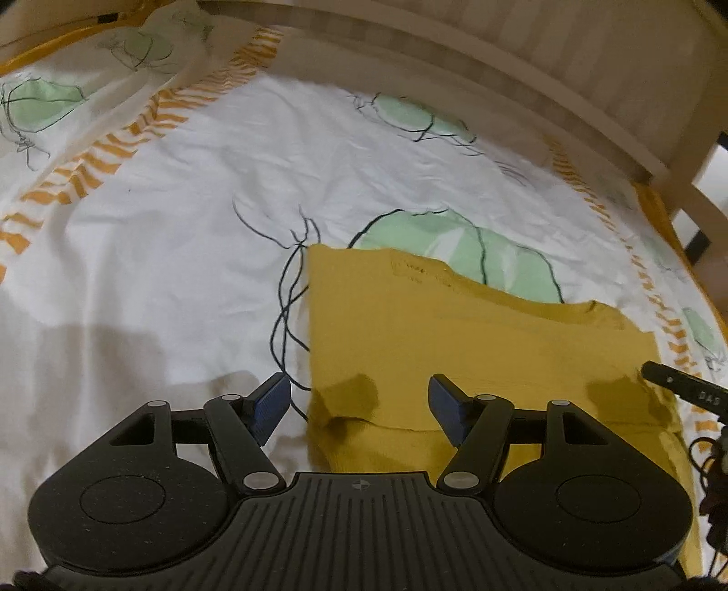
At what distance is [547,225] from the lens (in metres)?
0.421

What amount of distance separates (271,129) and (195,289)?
288 mm

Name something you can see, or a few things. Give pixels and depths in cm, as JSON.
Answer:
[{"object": "folded mustard garment", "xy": [455, 336], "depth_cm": 23.5}, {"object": "patterned bed sheet", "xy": [159, 254], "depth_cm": 21.0}]

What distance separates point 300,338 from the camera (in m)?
0.206

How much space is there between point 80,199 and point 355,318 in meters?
0.271

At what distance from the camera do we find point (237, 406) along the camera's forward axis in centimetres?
10.0

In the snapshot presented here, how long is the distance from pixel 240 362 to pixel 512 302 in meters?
0.234

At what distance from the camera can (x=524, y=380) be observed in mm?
222

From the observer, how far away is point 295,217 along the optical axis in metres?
0.288

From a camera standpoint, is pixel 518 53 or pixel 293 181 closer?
pixel 293 181

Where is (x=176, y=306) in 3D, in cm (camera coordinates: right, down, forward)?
(-11.2, 0.1, 18.9)

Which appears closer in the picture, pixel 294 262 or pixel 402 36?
pixel 294 262

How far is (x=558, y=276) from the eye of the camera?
328 millimetres

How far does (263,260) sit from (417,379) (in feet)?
0.446

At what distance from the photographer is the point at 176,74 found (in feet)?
1.396

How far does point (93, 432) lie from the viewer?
12.0cm

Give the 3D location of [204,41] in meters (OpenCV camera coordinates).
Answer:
(-0.352, -0.606, 0.542)

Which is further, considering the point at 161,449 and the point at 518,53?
the point at 518,53
